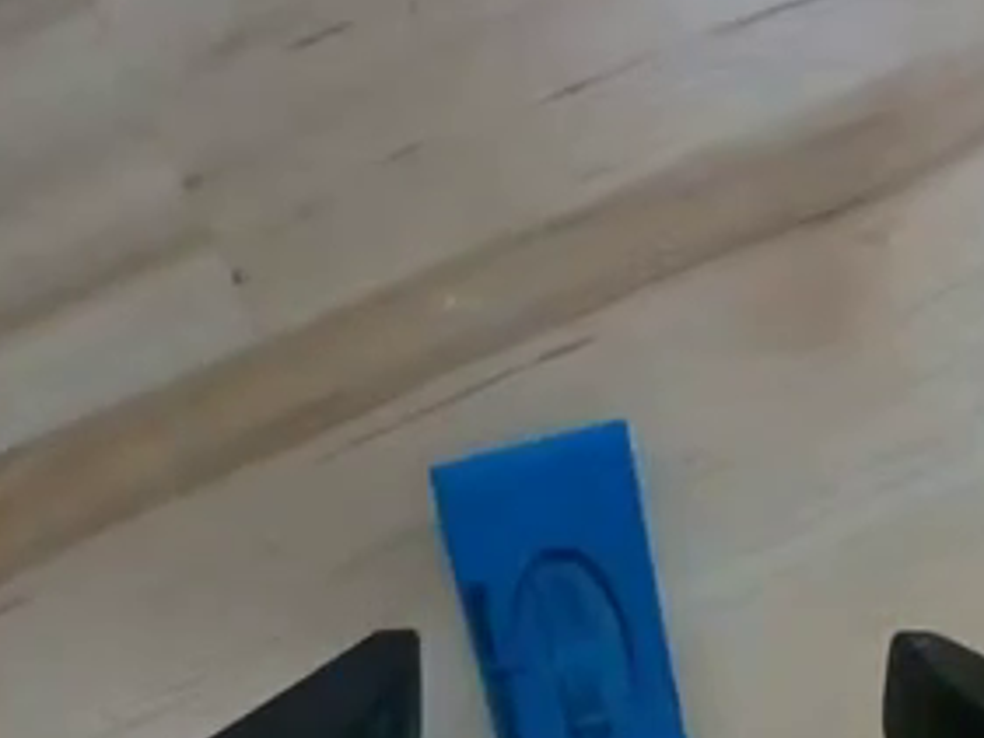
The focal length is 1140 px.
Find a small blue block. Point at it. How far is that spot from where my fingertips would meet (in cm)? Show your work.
Where the fingertips would meet: at (681, 691), depth ≈ 11.0 cm
Small blue block: at (541, 512), depth ≈ 11.1 cm
Forward = object depth - fingertip depth = 11.1 - 11.0 = 0.1 cm
Right of the fingertips ≈ -1.4 cm
Down from the fingertips ≈ -1.7 cm
Total distance = √(forward² + right² + down²) = √(0.1² + (-1.4)² + (-1.7)²) = 2.2 cm
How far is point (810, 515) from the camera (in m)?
0.12
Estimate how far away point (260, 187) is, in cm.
10.0
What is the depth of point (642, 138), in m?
0.10
